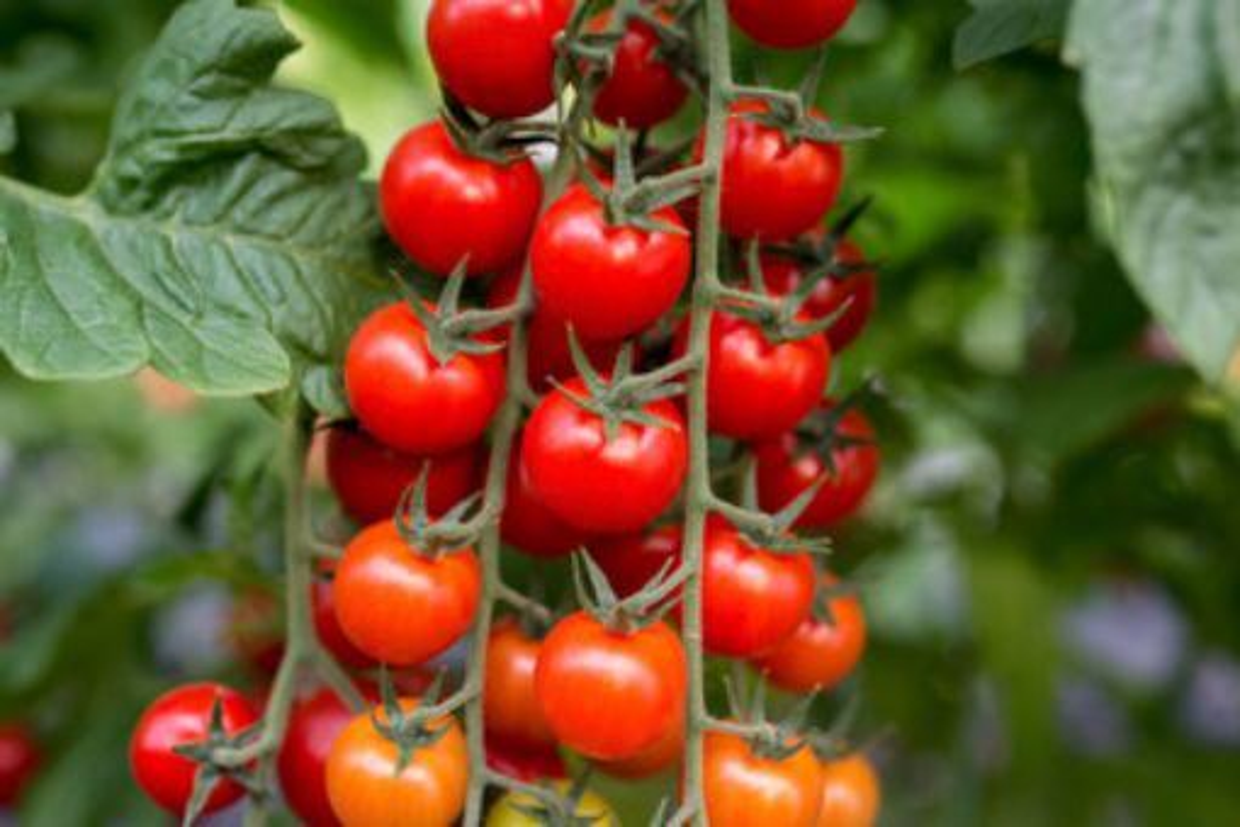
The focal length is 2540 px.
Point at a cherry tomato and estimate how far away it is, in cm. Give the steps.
Location: (604, 463)
Edge pixels: (521, 443), (682, 480)
Apparent span = sqrt((682 - 521)^2 + (480 - 443)^2) = 165 px
Real span: about 2.9 cm
Depth = focal length * real span / apparent span = 2540 * 2.9 / 165 = 44.6 cm
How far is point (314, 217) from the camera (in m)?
0.51
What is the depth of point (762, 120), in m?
0.47
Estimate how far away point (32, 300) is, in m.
0.48
